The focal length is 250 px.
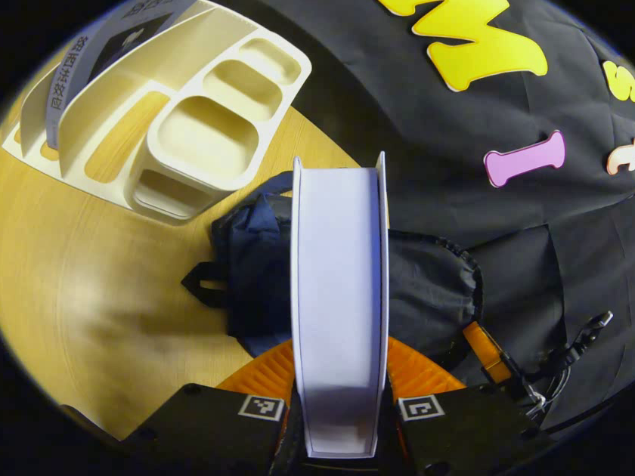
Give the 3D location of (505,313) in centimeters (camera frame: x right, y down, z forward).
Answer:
(76.0, 35.8, 71.7)

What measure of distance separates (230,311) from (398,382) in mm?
234

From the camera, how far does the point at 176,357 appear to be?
0.212 meters

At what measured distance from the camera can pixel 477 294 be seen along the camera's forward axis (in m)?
0.268

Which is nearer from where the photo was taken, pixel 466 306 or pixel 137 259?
pixel 137 259

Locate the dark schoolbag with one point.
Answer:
(432, 287)

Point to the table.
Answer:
[62,295]

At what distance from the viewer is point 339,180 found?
104mm

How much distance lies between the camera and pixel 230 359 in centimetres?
26.3

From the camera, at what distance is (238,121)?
0.182 metres

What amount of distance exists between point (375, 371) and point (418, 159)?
614 millimetres

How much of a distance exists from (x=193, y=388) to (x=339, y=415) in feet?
0.227

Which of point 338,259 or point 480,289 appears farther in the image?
point 480,289

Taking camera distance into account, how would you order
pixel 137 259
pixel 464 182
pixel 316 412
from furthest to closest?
pixel 464 182 > pixel 137 259 > pixel 316 412

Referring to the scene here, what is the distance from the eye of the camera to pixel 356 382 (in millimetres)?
88

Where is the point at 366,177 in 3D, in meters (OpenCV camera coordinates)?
(0.021, -0.031, 0.103)

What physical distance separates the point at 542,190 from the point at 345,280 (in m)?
0.865

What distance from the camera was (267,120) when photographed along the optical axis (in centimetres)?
19.9

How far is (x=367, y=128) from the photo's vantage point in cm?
50.4
